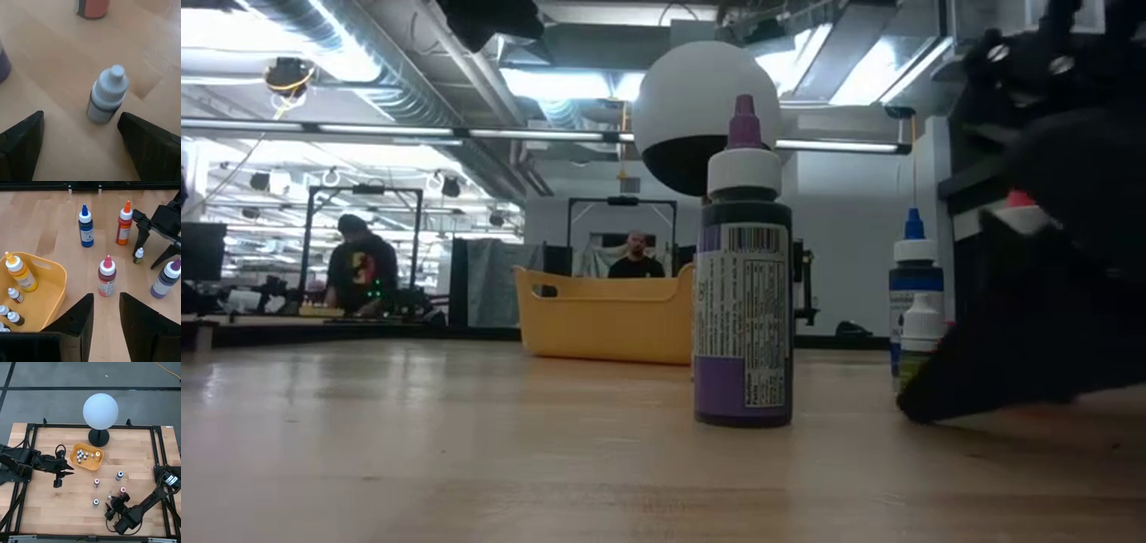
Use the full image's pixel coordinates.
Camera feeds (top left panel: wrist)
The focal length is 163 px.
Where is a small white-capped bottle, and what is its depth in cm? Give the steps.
Location: (107, 95)
Opposite edges: (92, 88), (123, 99)
Size in pixels = sqrt((123 - 92)^2 + (99 - 88)^2) = 33 px
Real size ≈ 1.4 cm
Depth = focal length * real size / size in pixels = 163 * 1.4 / 33 = 6.9 cm
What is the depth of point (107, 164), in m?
0.082
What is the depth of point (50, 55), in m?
0.114
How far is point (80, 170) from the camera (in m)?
0.080
